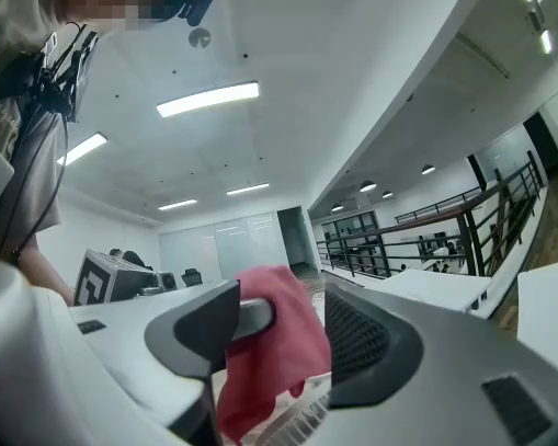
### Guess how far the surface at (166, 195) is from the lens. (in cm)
Roughly 490.1 cm.

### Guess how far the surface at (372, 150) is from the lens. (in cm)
Roughly 436.7 cm.

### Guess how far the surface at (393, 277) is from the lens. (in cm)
Roughly 88.8 cm.

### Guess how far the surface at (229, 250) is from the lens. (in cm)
Roughly 521.4 cm.

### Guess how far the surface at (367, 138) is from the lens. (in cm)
Roughly 174.4 cm.

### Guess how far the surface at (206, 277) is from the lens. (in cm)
Roughly 503.2 cm.

